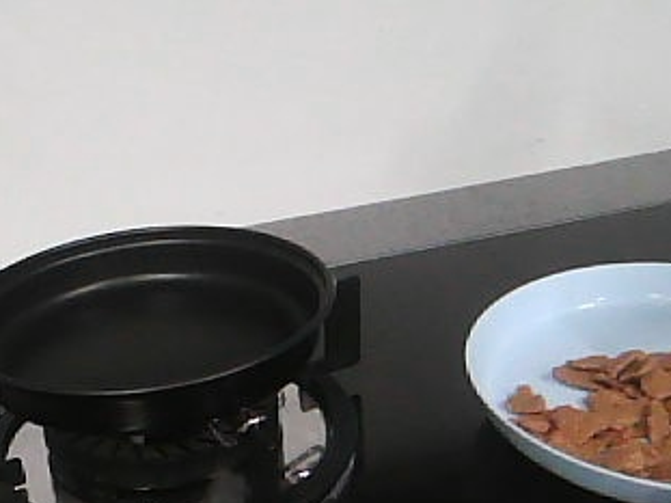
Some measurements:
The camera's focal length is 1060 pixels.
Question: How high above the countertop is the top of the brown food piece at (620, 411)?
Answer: 0.7 inches

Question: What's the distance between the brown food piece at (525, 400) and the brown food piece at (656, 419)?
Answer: 2.3 inches

